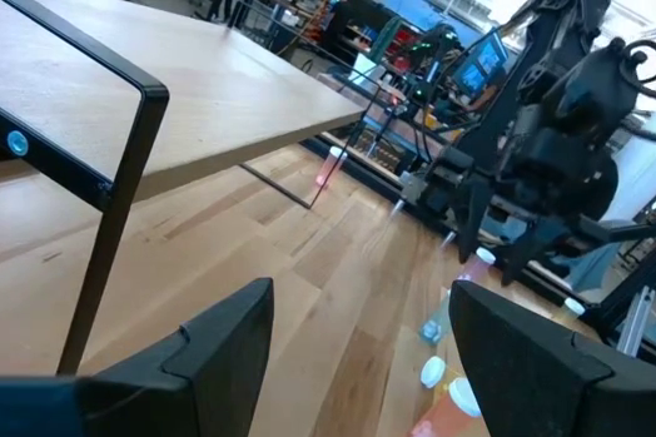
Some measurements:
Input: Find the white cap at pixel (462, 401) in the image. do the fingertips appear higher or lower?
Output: Higher.
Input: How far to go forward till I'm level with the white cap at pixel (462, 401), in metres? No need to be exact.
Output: 0.12 metres.
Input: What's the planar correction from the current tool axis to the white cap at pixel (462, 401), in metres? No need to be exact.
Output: Right: 0.08 metres / down: 0.15 metres.
